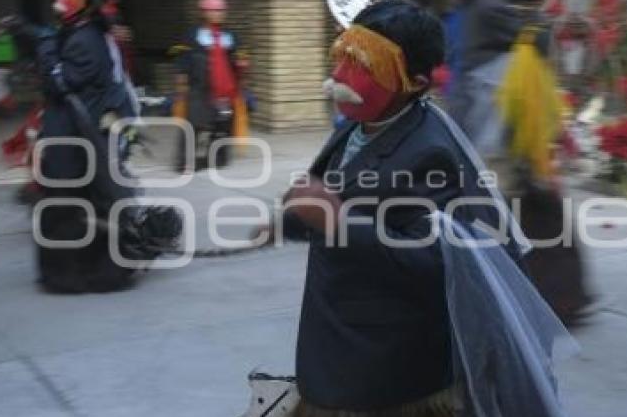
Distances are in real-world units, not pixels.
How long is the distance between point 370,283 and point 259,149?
828cm

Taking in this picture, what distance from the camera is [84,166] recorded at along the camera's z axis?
18.3ft

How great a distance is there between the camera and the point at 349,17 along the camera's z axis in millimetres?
4261

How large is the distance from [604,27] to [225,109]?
3.34 m

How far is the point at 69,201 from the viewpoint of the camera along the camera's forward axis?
559 centimetres

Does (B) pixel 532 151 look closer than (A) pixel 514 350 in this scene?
No

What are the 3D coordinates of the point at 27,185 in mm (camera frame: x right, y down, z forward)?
(-2152, -173, 7927)

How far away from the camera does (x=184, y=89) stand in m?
9.45

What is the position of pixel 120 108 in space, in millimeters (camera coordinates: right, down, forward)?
(-1055, -547, 5751)

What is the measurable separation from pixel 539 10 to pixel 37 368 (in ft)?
10.0

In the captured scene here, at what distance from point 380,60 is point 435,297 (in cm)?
54

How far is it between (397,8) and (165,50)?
40.2 feet

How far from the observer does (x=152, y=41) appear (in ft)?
48.2

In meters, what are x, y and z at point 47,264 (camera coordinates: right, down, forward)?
(-1.43, 0.30, 5.68)

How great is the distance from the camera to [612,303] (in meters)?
5.50

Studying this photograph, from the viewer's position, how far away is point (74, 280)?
5.67m

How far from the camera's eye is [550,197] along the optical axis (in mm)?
4776

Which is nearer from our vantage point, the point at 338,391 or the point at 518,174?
the point at 338,391

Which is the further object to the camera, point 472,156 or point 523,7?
point 523,7

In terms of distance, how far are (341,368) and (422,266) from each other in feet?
1.14

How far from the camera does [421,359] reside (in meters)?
2.42
